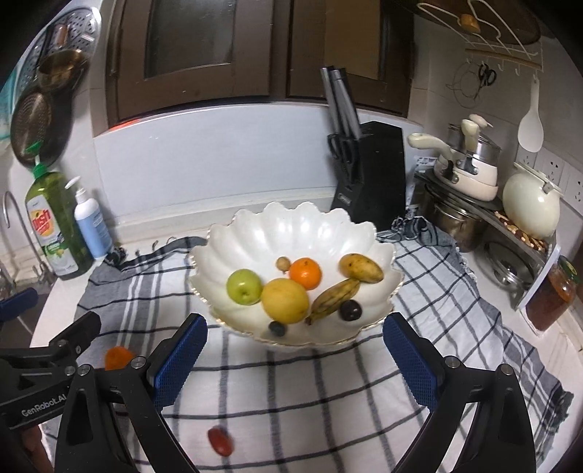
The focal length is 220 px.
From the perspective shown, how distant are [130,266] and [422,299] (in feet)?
1.681

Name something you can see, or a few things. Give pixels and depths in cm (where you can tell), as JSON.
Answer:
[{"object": "jar", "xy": [554, 295]}, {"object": "green apple", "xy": [243, 286], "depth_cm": 27.2}, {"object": "loose orange", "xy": [117, 357], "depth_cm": 17.8}, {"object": "yellow fruit", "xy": [285, 300], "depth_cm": 24.9}, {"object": "mango", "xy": [360, 268], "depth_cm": 29.2}, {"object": "banana", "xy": [333, 300], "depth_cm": 27.6}]

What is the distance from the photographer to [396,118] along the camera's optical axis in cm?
46.9

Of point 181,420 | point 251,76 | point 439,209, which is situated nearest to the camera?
point 181,420

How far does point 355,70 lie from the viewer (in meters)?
0.408

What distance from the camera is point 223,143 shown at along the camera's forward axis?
1.246 feet

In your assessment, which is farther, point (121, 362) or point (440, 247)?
point (440, 247)

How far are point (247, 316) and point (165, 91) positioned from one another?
1.465 feet

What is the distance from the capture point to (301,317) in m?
0.255

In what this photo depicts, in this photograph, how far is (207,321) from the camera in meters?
0.278

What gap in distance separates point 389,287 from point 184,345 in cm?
25.5

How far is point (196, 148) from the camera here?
1.208ft

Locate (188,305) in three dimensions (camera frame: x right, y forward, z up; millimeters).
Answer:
(-155, 295, -81)

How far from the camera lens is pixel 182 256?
1.209 ft

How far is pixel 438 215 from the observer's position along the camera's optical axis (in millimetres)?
427

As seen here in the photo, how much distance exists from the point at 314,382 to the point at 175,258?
0.307 metres

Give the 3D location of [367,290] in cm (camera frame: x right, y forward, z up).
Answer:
(10.4, 30.7, -5.9)

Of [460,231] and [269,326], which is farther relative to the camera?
[460,231]
